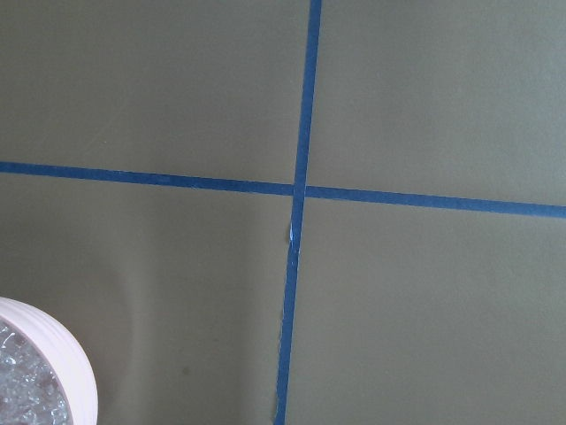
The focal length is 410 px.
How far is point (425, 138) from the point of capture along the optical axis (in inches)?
14.04

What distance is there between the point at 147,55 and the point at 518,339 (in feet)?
1.356

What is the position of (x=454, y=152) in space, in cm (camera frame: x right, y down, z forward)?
(14.8, -5.1, 35.6)

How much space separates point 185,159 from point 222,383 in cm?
20.4

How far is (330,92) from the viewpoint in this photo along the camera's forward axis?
0.360 metres

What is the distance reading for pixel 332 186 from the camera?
0.361 meters

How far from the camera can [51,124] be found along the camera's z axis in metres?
0.372

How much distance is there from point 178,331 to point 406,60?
314 millimetres

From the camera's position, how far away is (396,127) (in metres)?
0.358

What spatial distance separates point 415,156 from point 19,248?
368 millimetres

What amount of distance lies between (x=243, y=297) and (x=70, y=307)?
160 mm

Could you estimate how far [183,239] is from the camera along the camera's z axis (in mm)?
368

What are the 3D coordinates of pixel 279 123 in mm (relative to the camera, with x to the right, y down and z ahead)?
(-4, -78, 362)

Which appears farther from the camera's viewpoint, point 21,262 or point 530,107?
point 21,262

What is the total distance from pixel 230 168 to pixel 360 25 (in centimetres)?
16.9

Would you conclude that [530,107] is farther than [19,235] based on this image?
No

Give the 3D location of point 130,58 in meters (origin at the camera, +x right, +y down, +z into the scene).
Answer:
(-0.138, -0.137, 0.368)

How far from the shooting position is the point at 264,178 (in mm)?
364

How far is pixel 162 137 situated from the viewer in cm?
36.7

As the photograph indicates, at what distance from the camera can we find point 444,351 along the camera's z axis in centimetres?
35.9
